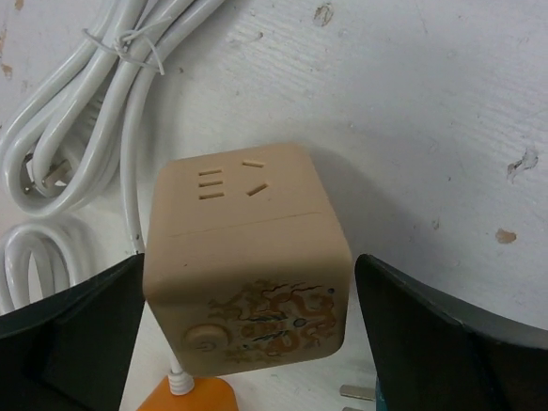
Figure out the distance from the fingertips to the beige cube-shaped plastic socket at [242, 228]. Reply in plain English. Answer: Measured at the fingertips, my distance to the beige cube-shaped plastic socket is 43 millimeters.
